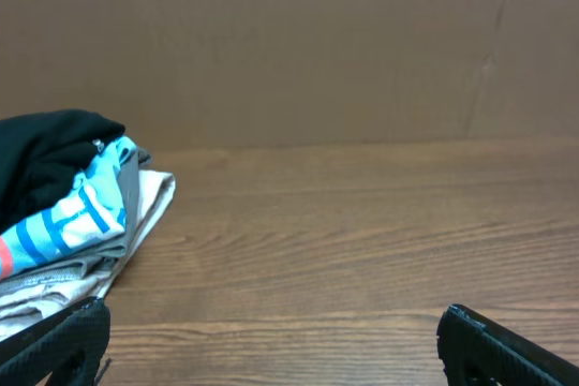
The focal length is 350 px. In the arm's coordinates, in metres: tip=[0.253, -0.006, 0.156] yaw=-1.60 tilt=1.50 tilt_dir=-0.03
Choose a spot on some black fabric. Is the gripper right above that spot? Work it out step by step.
Black fabric: pixel (8, 162)
Spot straight below the gripper: below the picture
Gap right in the picture: about -0.247 m
Gap up in the picture: about 0.222 m
Picture right, in the arm's axes = (cos(yaw), sin(yaw)) = (cos(-1.60), sin(-1.60)) = (-0.029, -1.000)
Picture up, in the arm's axes = (-sin(yaw), cos(yaw)) = (1.000, -0.029)
Move = gap right * picture right + gap up * picture up = -0.247 * (-0.029, -1.000) + 0.222 * (1.000, -0.029) = (0.229, 0.241) m
Target = tip + move = (0.253, -0.006) + (0.229, 0.241) = (0.482, 0.235) m
Distance to move = sqrt(0.229^2 + 0.241^2) = 0.332 m
Lined up (within 0.02 m)? 0.332 >= 0.02, so no
